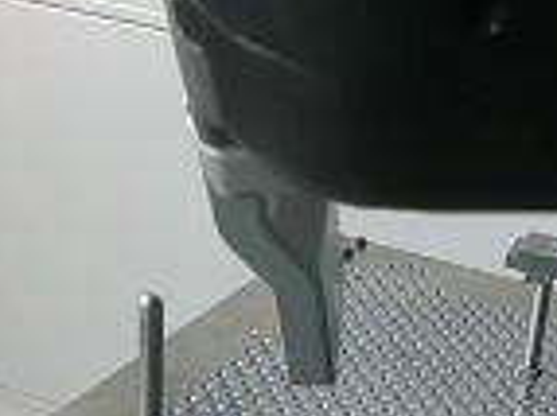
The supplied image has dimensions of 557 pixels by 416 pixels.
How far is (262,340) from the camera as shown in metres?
0.893

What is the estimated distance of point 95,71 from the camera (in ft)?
5.795

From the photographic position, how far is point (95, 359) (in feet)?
6.412

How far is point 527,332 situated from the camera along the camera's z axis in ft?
3.068

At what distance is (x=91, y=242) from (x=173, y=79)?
320 mm

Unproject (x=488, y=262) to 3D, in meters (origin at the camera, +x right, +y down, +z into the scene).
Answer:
(0.276, 0.071, 1.543)

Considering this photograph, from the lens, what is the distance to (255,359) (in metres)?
0.867

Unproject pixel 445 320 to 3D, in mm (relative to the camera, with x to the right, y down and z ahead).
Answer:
(134, 90, 943)

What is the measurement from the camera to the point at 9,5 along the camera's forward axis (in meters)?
1.803

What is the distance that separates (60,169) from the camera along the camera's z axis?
73.03 inches

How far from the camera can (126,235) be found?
6.028 ft

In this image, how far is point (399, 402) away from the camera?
817 millimetres

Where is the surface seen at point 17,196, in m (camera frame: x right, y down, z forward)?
(-0.395, -0.015, 1.912)

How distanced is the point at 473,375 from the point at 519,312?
124 mm
